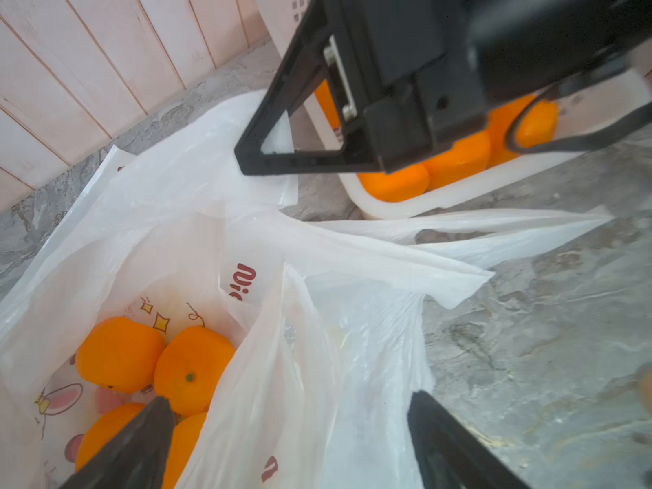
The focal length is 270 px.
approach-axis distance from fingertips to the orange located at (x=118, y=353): 12 centimetres
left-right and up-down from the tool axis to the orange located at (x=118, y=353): left 16 centimetres, then down 10 centimetres
